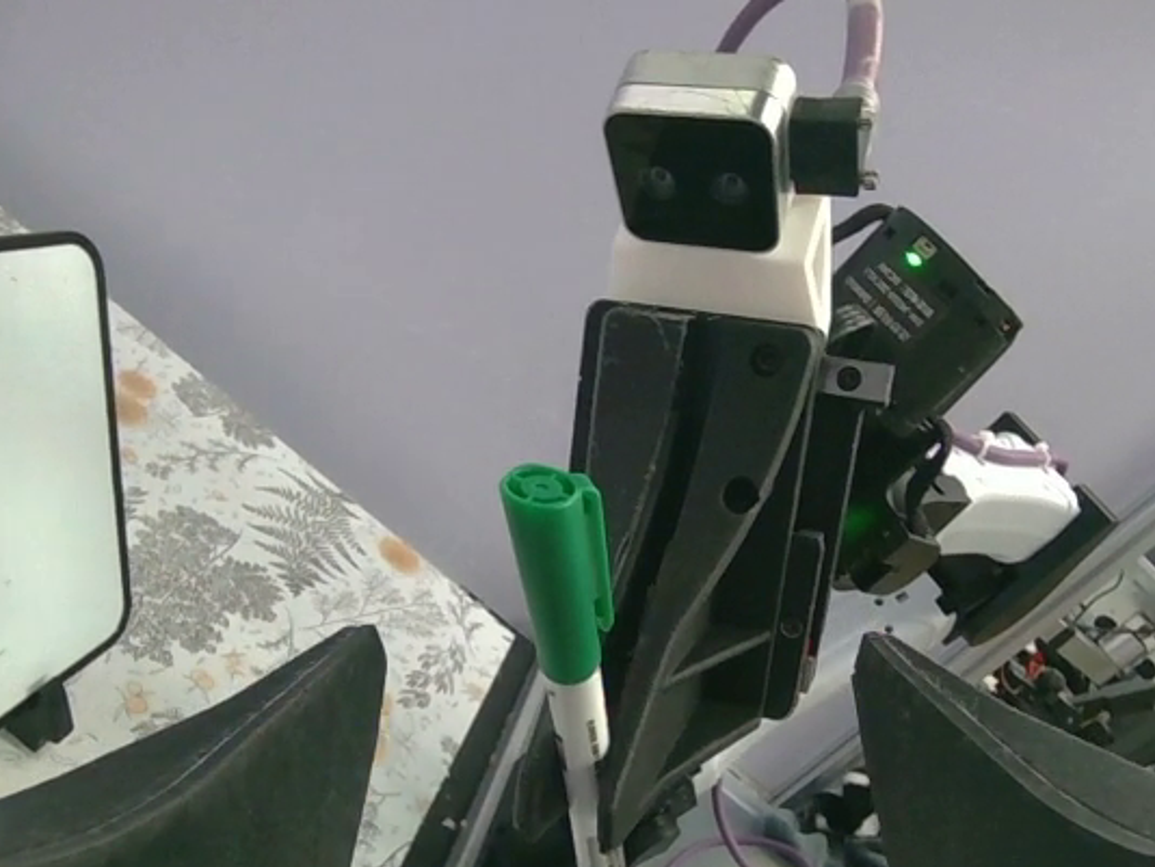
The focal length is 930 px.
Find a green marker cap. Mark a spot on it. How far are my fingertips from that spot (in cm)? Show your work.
Where the fingertips would meet: pixel (622, 646), depth ≈ 14.9 cm
Green marker cap: pixel (552, 498), depth ≈ 13.8 cm
Ahead = object depth − fingertip depth = 13.8 − 14.9 = -1.1 cm
Right of the fingertips ≈ -1.0 cm
Down from the fingertips ≈ -2.3 cm
Total distance = √(ahead² + right² + down²) = √((-1.1)² + (-1.0)² + (-2.3)²) = 2.7 cm
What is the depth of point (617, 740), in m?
0.182
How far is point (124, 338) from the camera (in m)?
0.731
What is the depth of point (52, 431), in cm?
41.7
